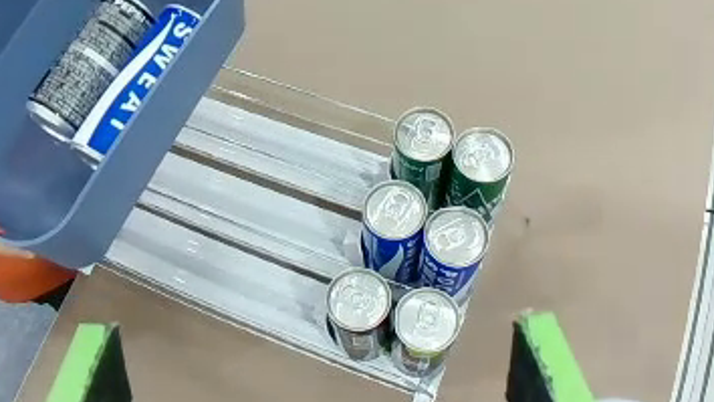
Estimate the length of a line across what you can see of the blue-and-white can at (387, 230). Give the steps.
Actual size: about 4.8 cm
Edge pixels: (363, 227), (423, 235)
Apparent size = sqrt((423 - 363)^2 + (235 - 227)^2) = 61 px
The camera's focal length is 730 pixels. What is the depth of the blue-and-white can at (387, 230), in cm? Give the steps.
Distance = focal length * actual size / apparent size = 730 * 4.8 / 61 = 57.4 cm
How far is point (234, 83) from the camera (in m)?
0.813
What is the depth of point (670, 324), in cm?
63.6
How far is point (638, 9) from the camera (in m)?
0.837
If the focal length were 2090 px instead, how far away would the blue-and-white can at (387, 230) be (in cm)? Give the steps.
Distance = focal length * actual size / apparent size = 2090 * 4.8 / 61 = 164.5 cm
